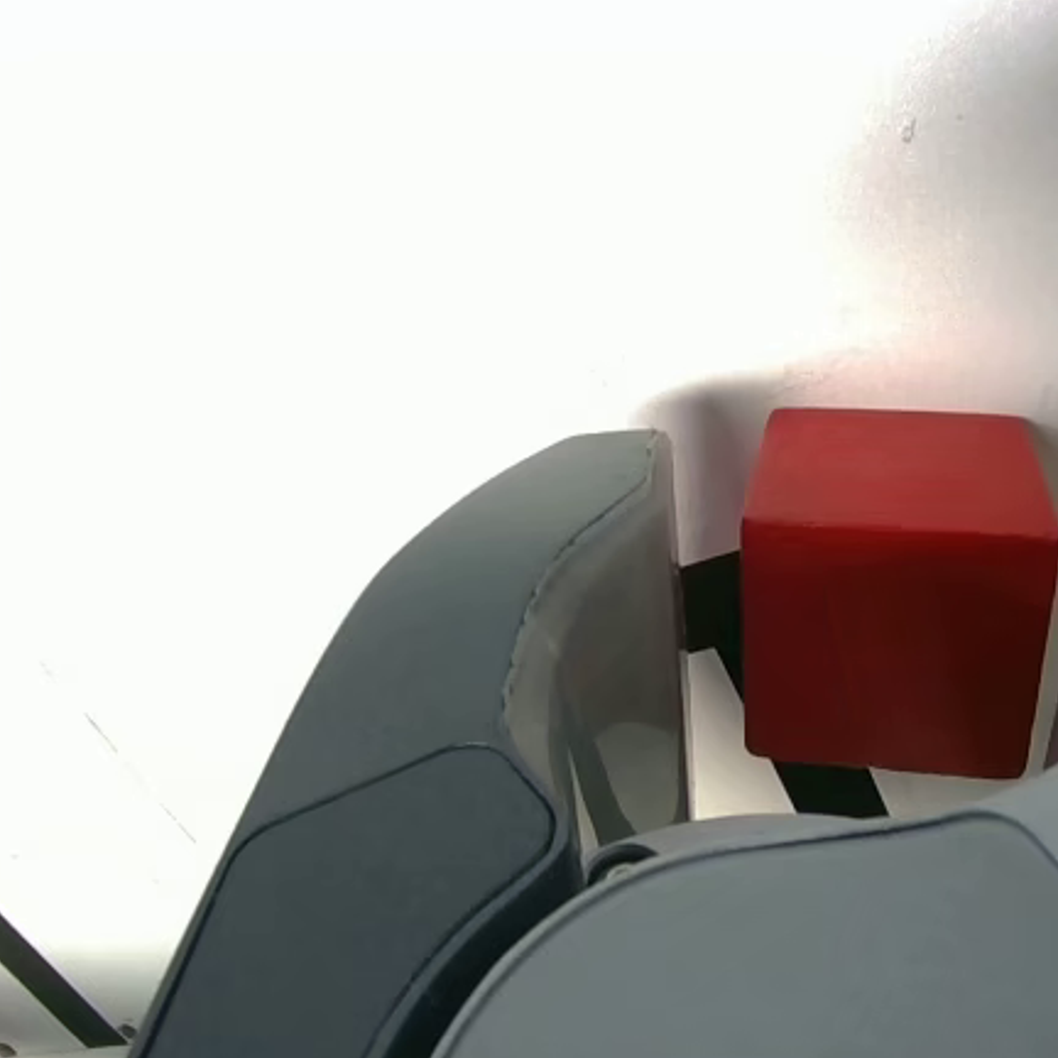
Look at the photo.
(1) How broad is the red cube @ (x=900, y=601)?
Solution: 4.0 centimetres.
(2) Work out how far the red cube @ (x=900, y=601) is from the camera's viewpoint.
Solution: 12.2 centimetres.
